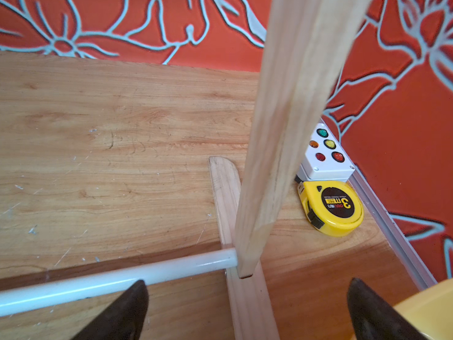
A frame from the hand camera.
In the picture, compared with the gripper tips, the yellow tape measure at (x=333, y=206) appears higher.
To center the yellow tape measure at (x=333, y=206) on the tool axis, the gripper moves 8.4 cm to the right and 3.3 cm down.
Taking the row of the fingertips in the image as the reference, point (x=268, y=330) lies below it.
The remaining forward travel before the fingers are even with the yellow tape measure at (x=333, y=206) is 10.9 cm.
